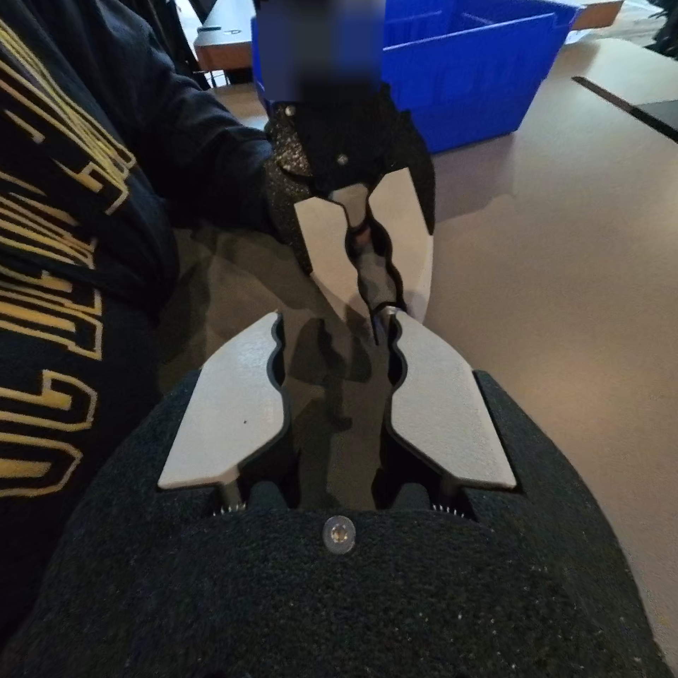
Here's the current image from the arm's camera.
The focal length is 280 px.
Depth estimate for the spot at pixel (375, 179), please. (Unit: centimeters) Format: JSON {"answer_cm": 17}
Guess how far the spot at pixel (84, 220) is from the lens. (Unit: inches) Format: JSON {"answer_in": 6}
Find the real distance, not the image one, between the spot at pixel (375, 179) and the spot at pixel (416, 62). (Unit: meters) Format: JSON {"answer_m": 0.18}
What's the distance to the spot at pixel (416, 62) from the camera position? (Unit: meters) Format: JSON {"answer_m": 0.25}
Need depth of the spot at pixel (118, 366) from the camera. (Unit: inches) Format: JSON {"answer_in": 6}
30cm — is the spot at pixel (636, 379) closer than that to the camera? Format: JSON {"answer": true}
